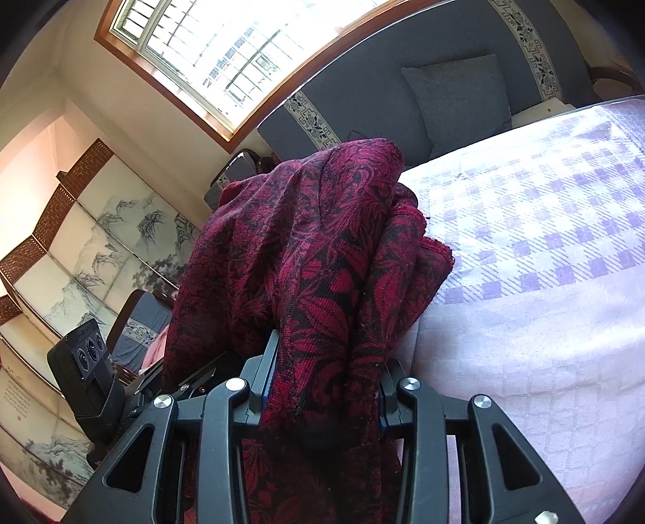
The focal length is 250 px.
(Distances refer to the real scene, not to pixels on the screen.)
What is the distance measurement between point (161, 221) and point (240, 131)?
85.7 cm

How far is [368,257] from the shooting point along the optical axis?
0.090 m

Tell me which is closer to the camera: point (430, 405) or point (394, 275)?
point (430, 405)

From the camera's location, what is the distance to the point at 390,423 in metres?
0.067

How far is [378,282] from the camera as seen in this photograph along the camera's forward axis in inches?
3.40

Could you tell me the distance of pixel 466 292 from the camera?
171 mm

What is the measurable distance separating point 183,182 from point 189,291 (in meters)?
1.727

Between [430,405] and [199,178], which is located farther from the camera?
[199,178]

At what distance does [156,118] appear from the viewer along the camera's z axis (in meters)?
1.119

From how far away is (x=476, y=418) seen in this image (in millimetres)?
56

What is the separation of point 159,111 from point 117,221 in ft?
2.625

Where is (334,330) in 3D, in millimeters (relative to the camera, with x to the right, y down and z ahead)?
(5, 19, 81)

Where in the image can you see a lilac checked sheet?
(544, 250)

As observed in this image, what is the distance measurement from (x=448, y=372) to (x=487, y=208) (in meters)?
0.157

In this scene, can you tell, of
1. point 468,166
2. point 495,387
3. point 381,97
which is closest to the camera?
point 495,387

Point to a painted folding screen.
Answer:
(93,250)

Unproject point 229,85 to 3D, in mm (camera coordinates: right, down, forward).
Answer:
(-559, -1150, 1126)

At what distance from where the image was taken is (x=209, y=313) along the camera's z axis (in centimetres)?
13.7

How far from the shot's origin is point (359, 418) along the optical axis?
0.245ft
